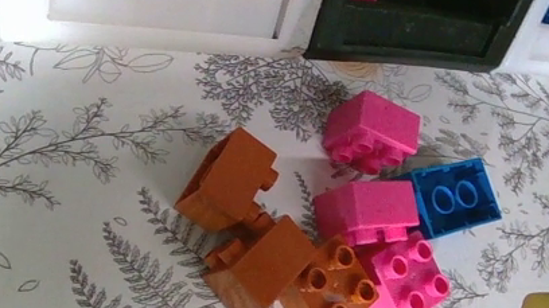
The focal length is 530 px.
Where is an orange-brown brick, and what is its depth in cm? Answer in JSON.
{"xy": [217, 199], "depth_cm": 18.7}
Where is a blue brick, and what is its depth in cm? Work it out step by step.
Pixel: (455, 199)
Endpoints: (442, 165), (461, 230)
Span in the image = √((461 - 442)² + (230 - 165)²) = 68 px
True span ≈ 3.1 cm
Distance from the camera = focal length × true span / span in the image = 530 × 3.1 / 68 = 24.2 cm
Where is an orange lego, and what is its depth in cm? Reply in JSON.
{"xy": [330, 295], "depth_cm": 20.7}
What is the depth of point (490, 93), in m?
0.315
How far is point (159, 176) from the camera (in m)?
0.213
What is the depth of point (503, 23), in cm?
26.2
